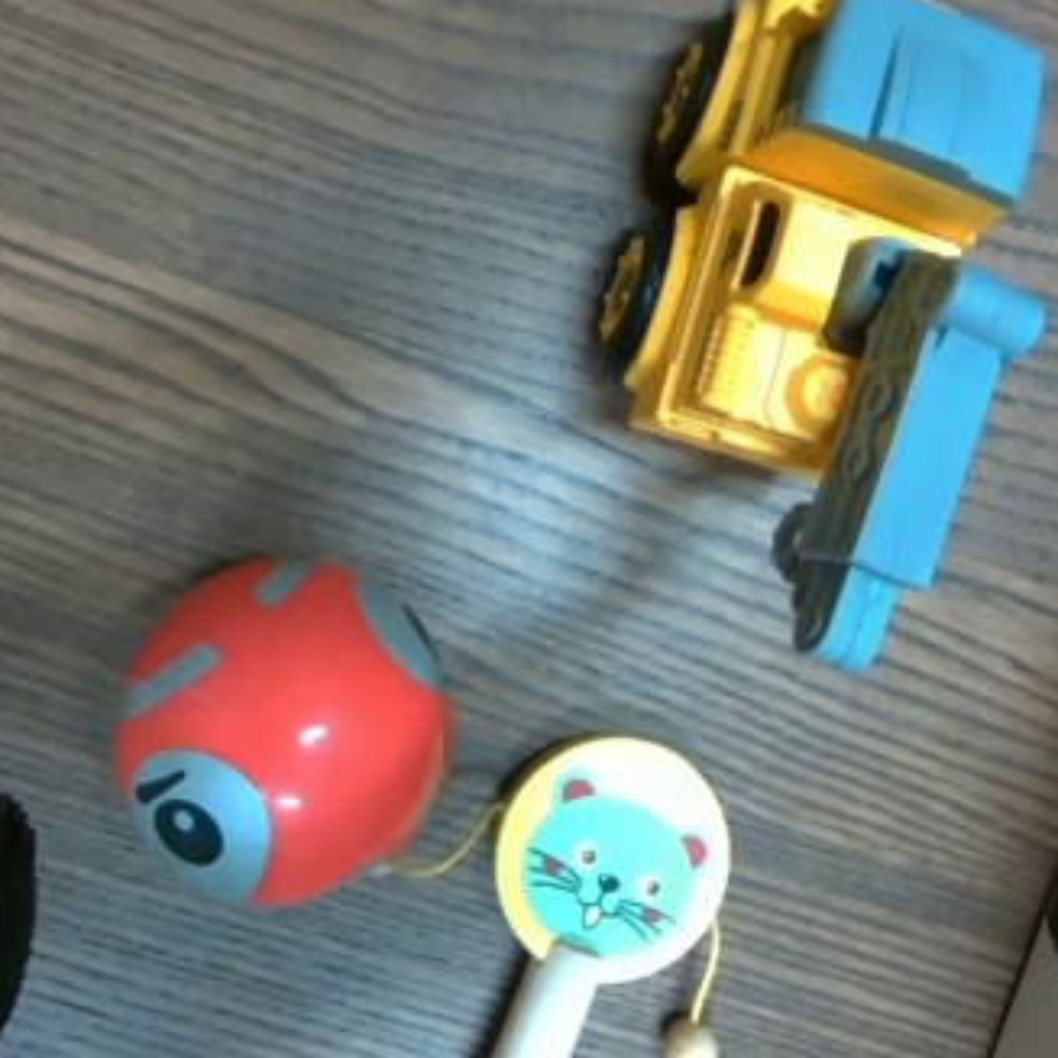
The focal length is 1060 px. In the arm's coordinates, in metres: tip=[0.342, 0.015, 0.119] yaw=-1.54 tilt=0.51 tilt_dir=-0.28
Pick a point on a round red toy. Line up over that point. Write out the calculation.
Round red toy: at (283, 703)
Going straight down, the gripper lands at: (446, 653)
Error right in the image ≈ -0.029 m
Error up in the image ≈ 0.000 m
Image right, in the arm's axes = (cos(yaw), sin(yaw)) = (cos(-1.54), sin(-1.54)) = (0.031, -1.000)
Image up, in the arm's axes = (-sin(yaw), cos(yaw)) = (1.000, 0.031)
Move = error right × image right + error up × image up = -0.029 × (0.031, -1.000) + 0.000 × (1.000, 0.031) = (-0.001, 0.029) m
New position = tip + move = (0.342, 0.015) + (-0.001, 0.029) = (0.341, 0.044) m
Length of the move = √((-0.001)² + 0.029²) = 0.029 m
Lined up before moving (within 0.02 m)? 0.029 ≥ 0.02, so no
